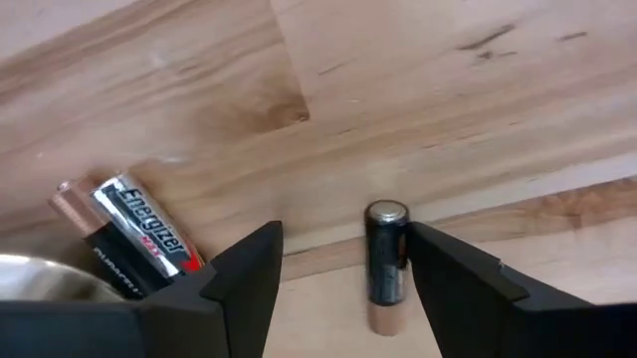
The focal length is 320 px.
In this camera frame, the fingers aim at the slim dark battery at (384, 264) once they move down.
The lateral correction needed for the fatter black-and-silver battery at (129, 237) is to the left.
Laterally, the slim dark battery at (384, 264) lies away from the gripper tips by 13 millimeters to the right.
